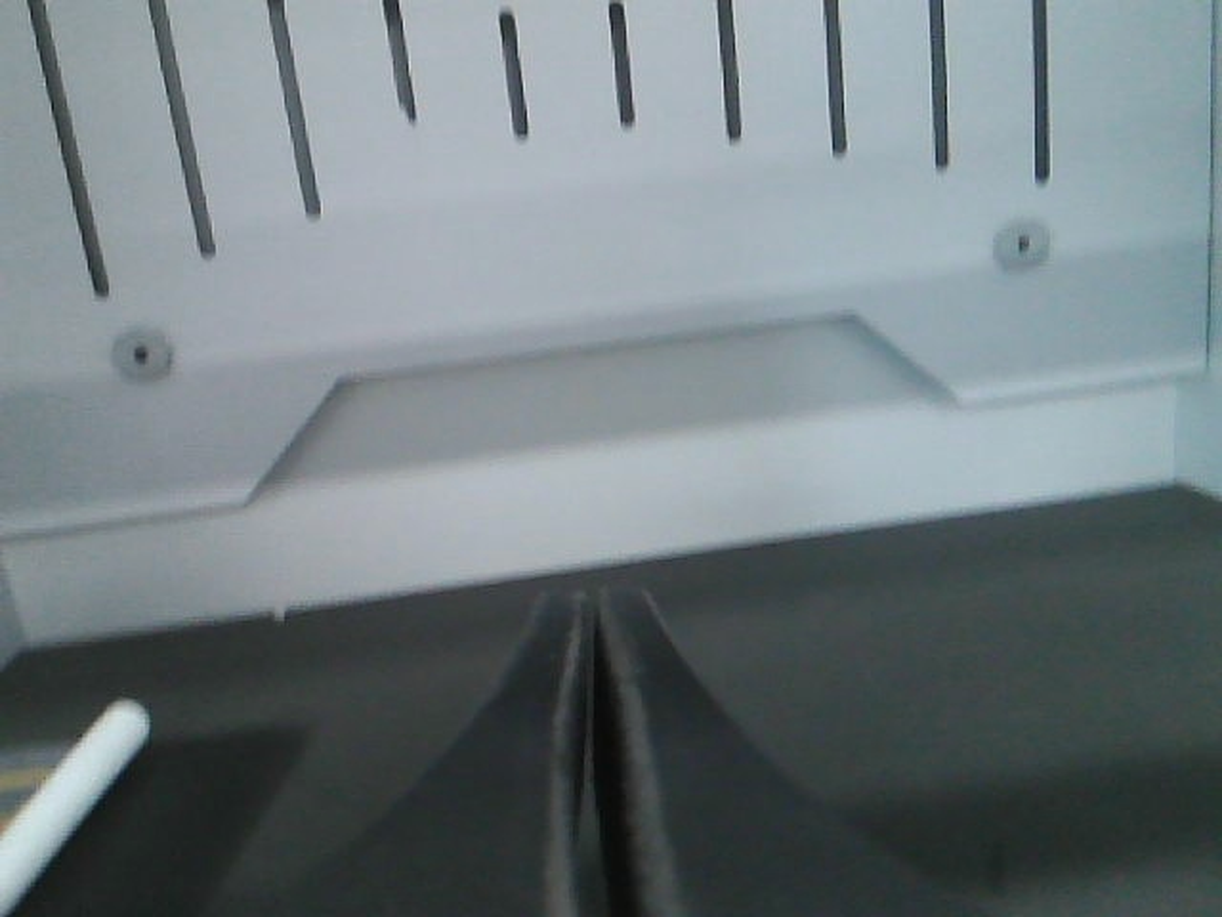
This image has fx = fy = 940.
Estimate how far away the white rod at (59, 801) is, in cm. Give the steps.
Physical span ≈ 3.8 cm
Endpoints: (41, 787), (84, 821)
Span in the image = sqrt((84 - 41)^2 + (821 - 787)^2) = 55 px
Depth = focal length * physical span / span in the image = 940 * 3.8 / 55 = 64.9 cm
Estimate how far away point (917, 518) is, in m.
1.005
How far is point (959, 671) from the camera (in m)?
0.702
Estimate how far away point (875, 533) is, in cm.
97.7
